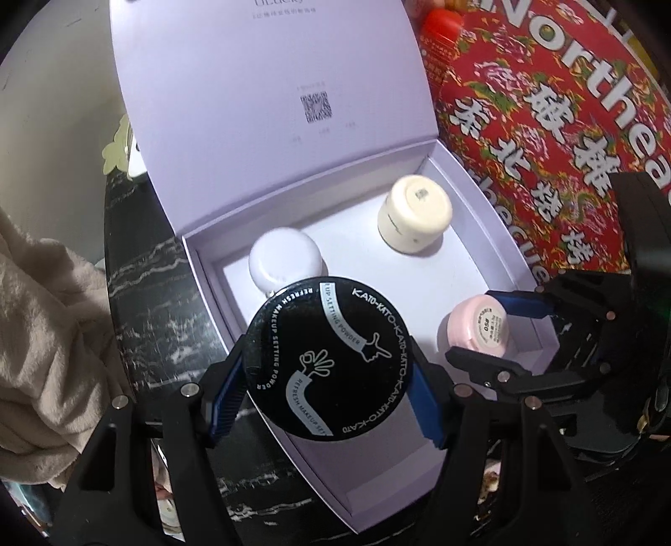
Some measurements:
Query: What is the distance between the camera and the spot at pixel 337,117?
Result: approx. 151 millimeters
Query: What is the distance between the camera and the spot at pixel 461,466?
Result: approx. 42 millimeters
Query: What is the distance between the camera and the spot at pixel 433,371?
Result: approx. 85 millimeters
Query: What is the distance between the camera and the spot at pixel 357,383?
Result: approx. 91 millimeters
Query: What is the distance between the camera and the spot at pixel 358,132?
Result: approx. 162 millimeters
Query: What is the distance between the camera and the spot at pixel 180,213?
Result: approx. 134 millimeters
